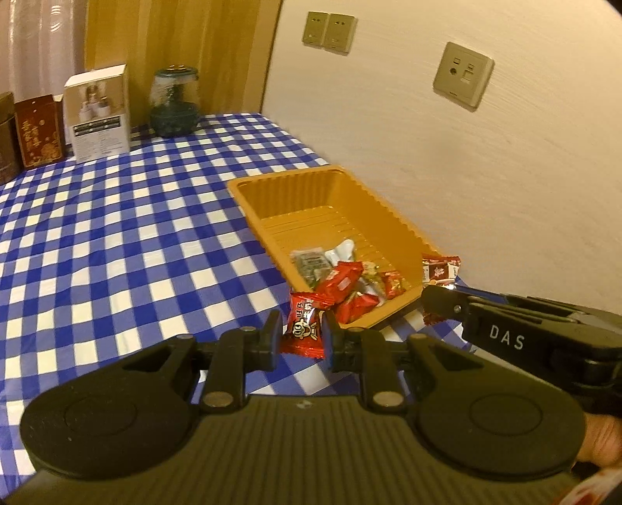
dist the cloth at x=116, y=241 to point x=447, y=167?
0.520 m
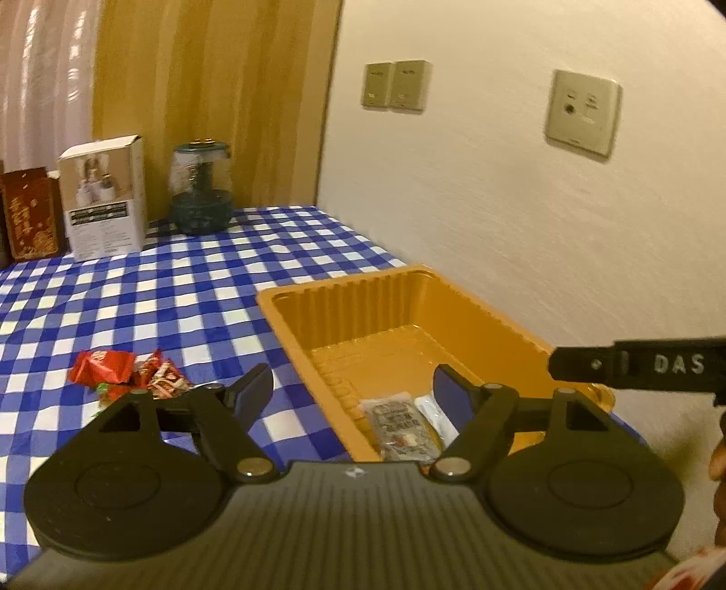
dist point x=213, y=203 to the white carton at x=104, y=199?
0.202 m
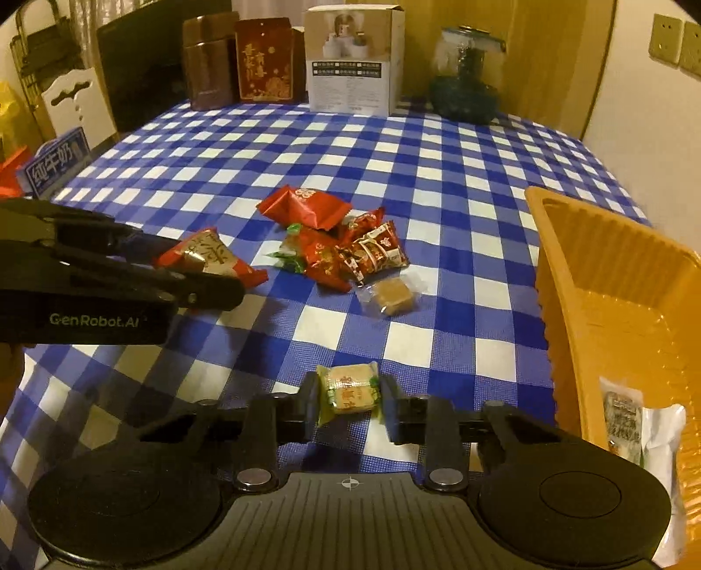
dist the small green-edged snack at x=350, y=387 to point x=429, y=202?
0.217 m
